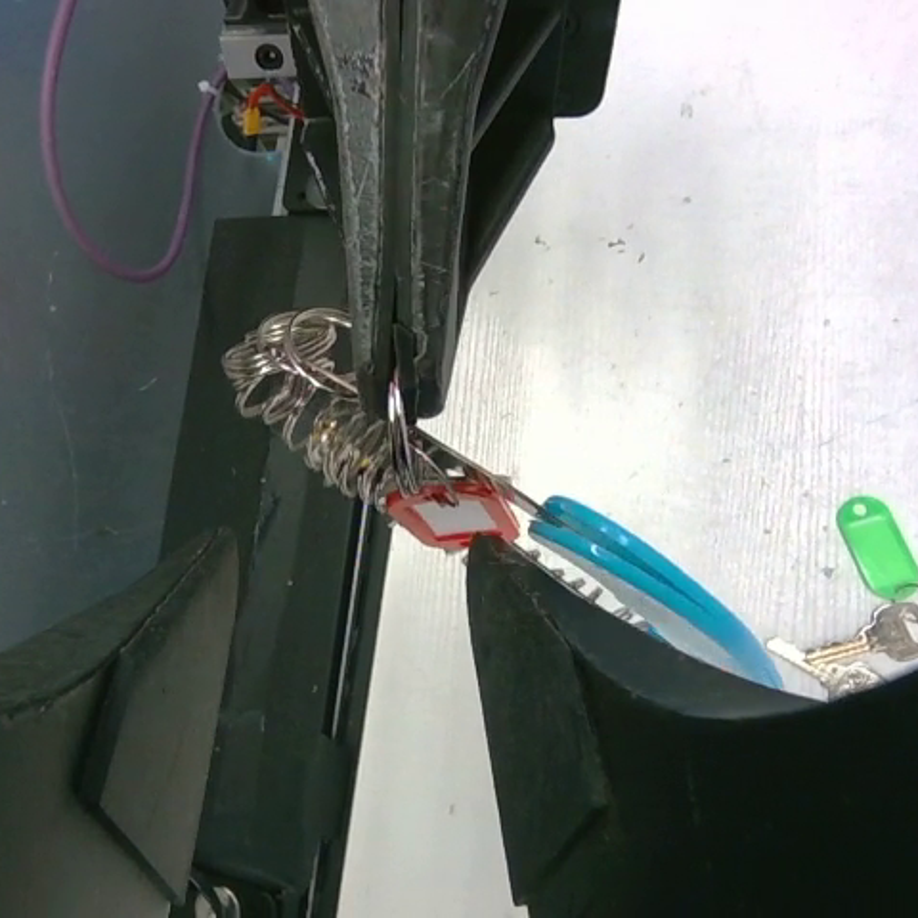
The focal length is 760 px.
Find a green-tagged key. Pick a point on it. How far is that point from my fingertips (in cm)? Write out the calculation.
Where the fingertips would meet: pixel (350, 551), depth ≈ 14.9 cm
Green-tagged key: pixel (880, 546), depth ≈ 34.7 cm
Forward = object depth − fingertip depth = 34.7 − 14.9 = 19.8 cm
Right of the fingertips ≈ 24.3 cm
Down from the fingertips ≈ 2.3 cm
Distance = √(forward² + right² + down²) = √(19.8² + 24.3² + 2.3²) = 31.4 cm
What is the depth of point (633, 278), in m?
0.412
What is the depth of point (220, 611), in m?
0.137
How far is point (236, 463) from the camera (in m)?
0.486
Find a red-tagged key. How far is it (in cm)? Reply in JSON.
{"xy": [450, 517], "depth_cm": 13.3}
